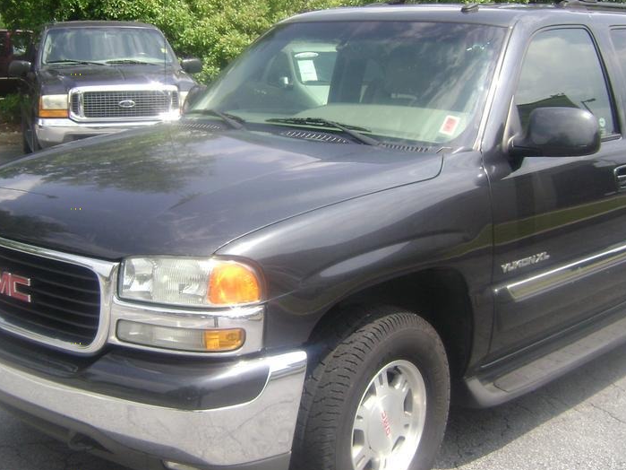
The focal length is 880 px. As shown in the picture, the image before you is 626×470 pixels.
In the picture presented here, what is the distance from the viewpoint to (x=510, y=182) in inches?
141

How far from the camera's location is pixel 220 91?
462 centimetres

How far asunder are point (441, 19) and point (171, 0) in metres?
13.3

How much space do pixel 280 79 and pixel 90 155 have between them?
1.13 metres

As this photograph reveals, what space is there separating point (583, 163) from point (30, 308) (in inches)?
96.0

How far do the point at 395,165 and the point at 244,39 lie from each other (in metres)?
12.6

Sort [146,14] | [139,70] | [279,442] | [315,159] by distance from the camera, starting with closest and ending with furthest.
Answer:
[279,442]
[315,159]
[139,70]
[146,14]

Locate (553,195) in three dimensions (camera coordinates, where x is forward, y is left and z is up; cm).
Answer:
(376, -104, 17)

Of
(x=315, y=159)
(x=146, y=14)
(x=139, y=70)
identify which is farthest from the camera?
(x=146, y=14)

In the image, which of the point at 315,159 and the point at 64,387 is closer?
the point at 64,387

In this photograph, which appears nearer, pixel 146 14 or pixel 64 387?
pixel 64 387

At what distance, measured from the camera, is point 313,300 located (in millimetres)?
2810

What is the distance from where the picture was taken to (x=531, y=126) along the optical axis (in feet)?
11.5

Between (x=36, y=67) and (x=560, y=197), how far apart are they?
9396mm

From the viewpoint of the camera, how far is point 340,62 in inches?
165

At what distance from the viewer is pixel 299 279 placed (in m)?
2.77

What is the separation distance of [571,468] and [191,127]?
2297 mm

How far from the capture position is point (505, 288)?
3.57 metres

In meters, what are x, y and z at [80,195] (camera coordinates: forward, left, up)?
(3.11, 0.81, 0.14)

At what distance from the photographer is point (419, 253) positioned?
315 cm

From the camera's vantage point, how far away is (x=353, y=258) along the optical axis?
2.92 meters

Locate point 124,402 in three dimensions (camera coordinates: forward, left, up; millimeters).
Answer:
(2669, 566, -501)

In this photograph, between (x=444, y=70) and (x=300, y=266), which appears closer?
(x=300, y=266)
